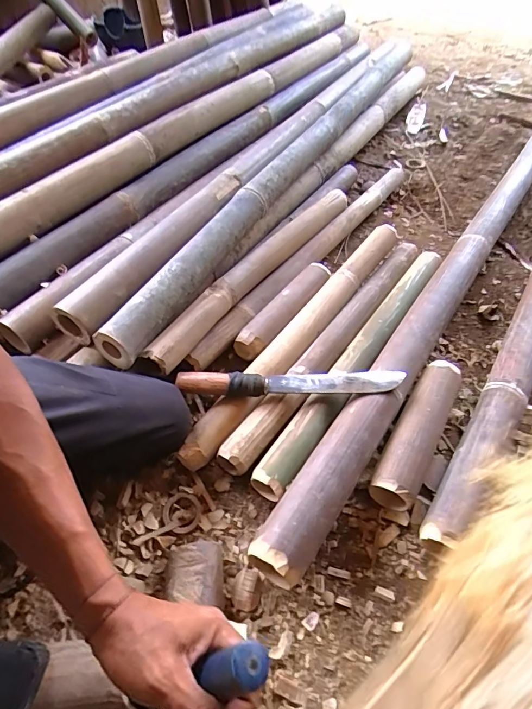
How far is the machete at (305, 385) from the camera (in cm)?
64.1
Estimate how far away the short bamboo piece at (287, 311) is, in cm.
77.9
